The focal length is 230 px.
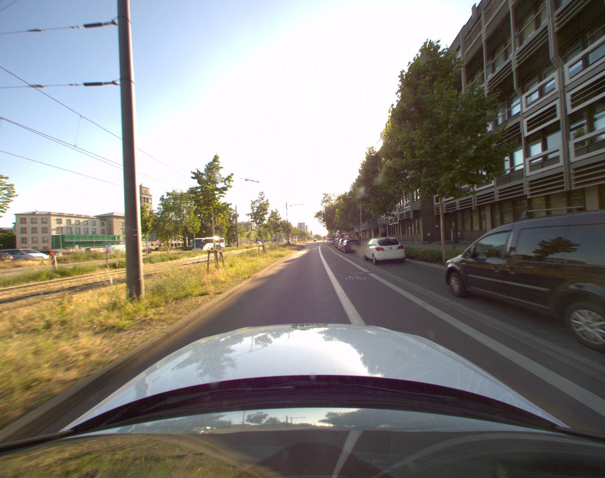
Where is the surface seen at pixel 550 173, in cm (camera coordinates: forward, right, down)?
(1286, 1388, -356)

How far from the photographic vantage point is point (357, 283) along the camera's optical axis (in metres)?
7.74

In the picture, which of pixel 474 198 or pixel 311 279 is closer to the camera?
pixel 311 279

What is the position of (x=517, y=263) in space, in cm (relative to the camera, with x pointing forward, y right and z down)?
(387, 360, 43)

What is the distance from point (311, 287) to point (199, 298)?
10.8ft

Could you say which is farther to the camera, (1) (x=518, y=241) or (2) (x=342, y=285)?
(2) (x=342, y=285)

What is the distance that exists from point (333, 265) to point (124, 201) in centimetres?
1021

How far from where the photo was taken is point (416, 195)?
10834 millimetres

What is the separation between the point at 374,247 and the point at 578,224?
9.63 m

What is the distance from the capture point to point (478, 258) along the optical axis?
4.91 m

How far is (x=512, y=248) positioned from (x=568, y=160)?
13.4m

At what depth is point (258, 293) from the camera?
6754 mm

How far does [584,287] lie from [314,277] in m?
7.33

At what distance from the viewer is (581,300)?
3012mm

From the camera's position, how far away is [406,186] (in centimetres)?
1102

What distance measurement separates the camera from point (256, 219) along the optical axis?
22.0 meters

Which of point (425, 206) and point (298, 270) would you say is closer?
point (298, 270)

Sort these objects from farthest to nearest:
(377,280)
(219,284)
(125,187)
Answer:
(377,280) → (219,284) → (125,187)

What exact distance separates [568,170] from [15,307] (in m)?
23.4

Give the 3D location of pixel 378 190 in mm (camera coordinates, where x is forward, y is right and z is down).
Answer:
(20044, 6363, -4125)

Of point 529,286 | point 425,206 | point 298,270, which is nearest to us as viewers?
point 529,286

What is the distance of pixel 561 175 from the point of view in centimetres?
1223

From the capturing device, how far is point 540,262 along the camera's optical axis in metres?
3.56
